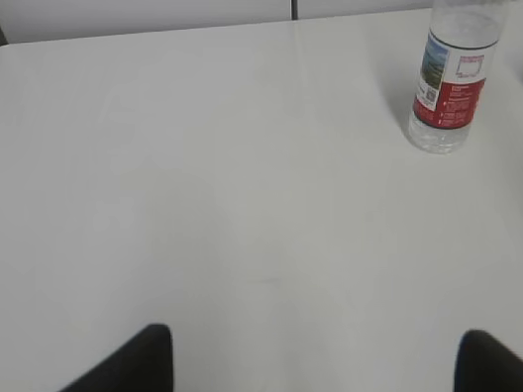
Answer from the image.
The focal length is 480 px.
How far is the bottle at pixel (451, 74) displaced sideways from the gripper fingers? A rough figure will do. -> Right: 0.12 m.
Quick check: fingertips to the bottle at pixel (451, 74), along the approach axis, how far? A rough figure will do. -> 0.36 m.
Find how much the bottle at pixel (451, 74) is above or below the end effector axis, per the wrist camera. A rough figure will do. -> Up: 0.04 m.
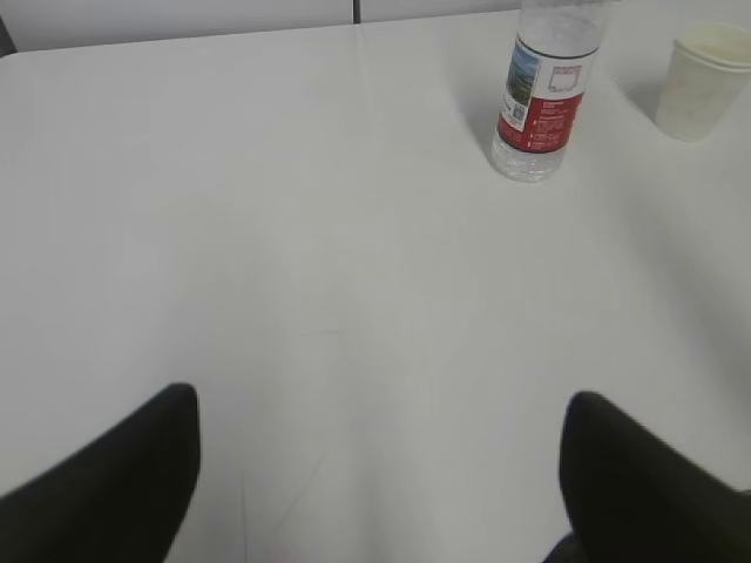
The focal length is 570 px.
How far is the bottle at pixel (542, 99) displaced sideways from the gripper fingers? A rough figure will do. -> Right: 0.12 m.
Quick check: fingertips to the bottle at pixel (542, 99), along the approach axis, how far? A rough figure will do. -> 0.36 m.
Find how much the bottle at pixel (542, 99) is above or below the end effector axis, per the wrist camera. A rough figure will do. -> Up: 0.04 m.
